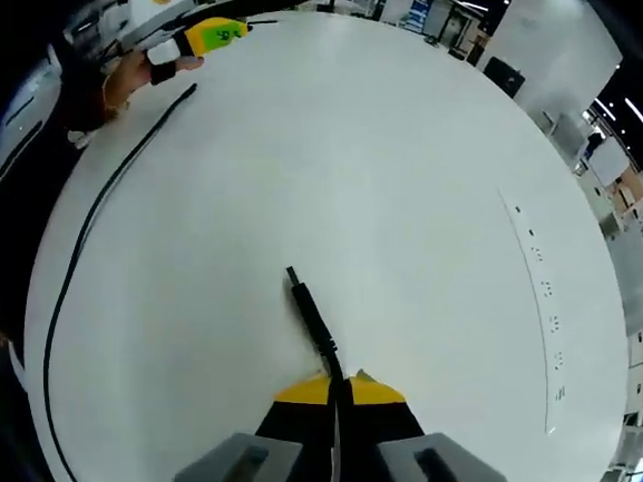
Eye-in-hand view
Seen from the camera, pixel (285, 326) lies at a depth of 0.127 m.
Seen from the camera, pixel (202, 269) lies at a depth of 0.136 m.
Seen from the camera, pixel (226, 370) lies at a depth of 0.109 m.
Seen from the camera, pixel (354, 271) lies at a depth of 0.148 m.
